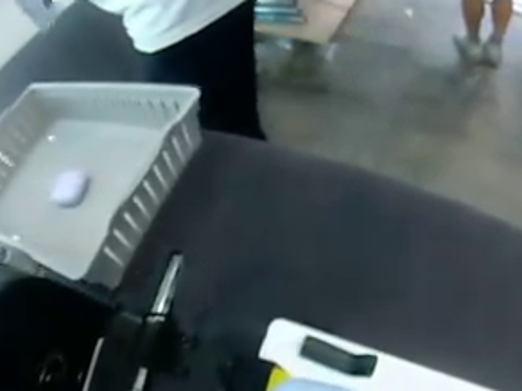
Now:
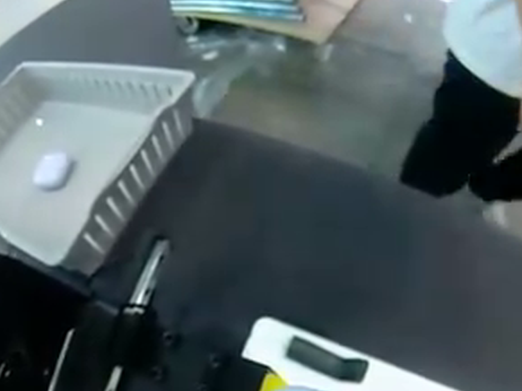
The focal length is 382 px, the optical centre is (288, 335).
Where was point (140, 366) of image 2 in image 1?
[164, 368]
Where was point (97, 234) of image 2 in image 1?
[117, 247]
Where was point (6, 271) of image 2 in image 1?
[43, 292]
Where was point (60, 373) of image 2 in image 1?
[92, 377]
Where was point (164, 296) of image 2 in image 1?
[182, 304]
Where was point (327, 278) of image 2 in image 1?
[336, 279]
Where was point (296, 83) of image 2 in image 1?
[302, 85]
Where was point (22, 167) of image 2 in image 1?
[39, 186]
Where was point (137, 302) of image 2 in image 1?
[158, 311]
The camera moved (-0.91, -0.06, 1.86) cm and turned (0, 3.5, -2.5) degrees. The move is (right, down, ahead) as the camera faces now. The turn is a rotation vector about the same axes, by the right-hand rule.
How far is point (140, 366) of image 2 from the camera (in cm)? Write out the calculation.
Match in image 1: (164, 368)
Lens distortion: too large to triangulate
Depth ≈ 13.8 cm
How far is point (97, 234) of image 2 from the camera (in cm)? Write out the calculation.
Match in image 1: (117, 247)
Lens distortion: too large to triangulate
Depth ≈ 31.6 cm
